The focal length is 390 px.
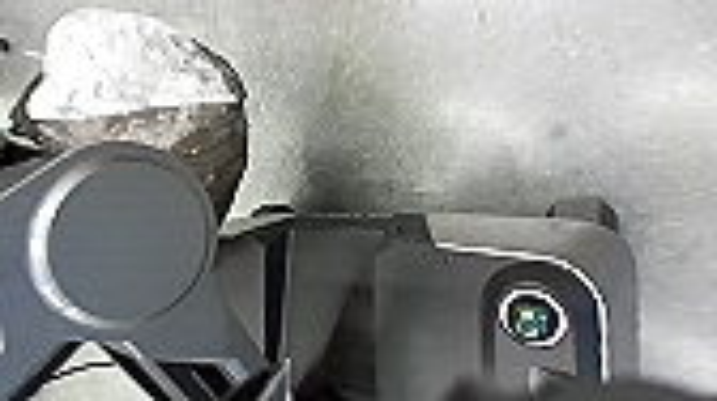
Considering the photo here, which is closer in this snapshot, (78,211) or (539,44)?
(78,211)

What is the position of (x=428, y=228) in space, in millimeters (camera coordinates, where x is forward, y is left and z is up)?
(460, -85, -33)

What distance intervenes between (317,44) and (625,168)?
0.583m

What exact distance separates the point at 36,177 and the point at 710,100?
66.5 cm

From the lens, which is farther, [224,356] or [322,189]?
[322,189]

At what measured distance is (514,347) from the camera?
1.160 feet

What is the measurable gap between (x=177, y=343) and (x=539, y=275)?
300 mm

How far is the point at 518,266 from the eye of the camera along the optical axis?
1.152 ft

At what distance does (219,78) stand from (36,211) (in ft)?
0.968

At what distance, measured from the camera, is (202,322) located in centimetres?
29.8

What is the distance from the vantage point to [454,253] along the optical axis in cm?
39.1

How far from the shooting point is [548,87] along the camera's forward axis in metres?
0.563

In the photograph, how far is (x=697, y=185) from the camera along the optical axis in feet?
1.573

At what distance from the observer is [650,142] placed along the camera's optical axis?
0.502 m

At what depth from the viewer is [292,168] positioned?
86.7 centimetres

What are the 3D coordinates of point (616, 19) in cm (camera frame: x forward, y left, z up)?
(50.9, -34.3, 24.1)

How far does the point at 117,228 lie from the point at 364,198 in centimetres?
54.9

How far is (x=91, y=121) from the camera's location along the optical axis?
42.8cm

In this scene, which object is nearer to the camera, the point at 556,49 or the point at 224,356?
the point at 224,356

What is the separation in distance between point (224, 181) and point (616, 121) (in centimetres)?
52.9

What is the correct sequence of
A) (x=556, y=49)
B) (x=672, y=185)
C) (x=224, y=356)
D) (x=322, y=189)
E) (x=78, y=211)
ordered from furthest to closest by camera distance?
(x=322, y=189) > (x=556, y=49) > (x=672, y=185) > (x=224, y=356) > (x=78, y=211)

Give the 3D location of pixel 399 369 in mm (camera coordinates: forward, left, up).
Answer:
(428, -46, -188)

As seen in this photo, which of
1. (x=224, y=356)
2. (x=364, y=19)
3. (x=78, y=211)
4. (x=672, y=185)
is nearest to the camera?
(x=78, y=211)
